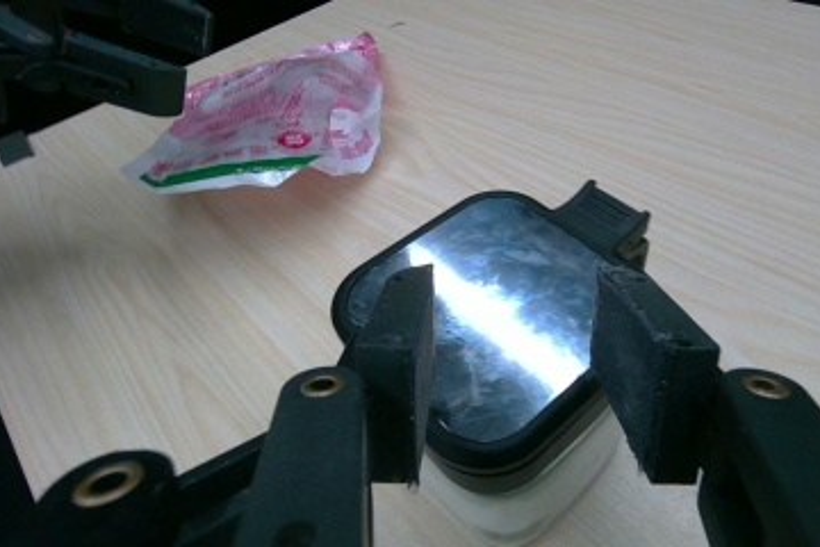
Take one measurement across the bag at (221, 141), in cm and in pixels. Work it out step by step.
Actual size ~ 14.7 cm
Opposite edges: (123, 169), (380, 97)
Size in the image = sqrt((380 - 123)**2 + (169 - 97)**2) = 267 px
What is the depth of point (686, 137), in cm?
30.9
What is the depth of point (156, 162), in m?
0.271
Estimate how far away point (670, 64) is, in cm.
36.7
